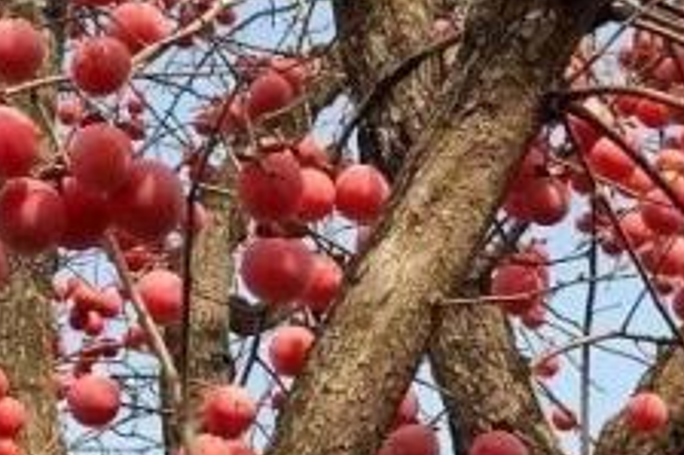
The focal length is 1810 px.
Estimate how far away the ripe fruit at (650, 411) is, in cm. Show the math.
Edges: (625, 411), (669, 412)
Actual span ≈ 9.4 cm
Span in pixels = sqrt((669 - 625)^2 + (412 - 411)^2) = 44 px
Depth = focal length * actual span / span in pixels = 1810 * 9.4 / 44 = 386.7 cm
